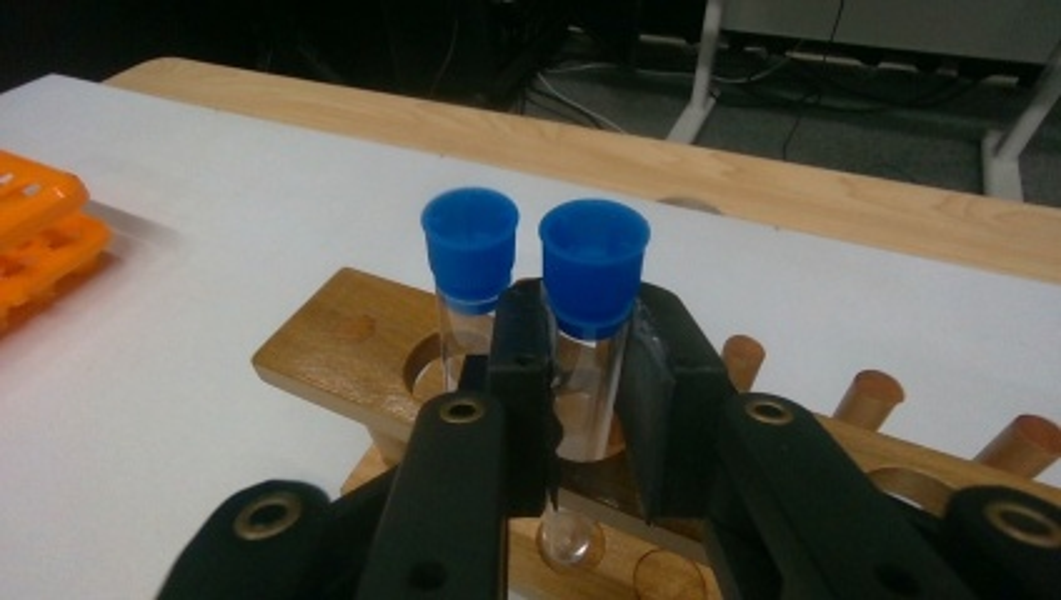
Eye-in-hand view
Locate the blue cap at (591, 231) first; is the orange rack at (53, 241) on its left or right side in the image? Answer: Left.
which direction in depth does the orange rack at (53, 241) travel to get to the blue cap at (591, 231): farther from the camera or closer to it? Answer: Closer.
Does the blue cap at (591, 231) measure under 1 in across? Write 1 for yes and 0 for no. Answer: 1
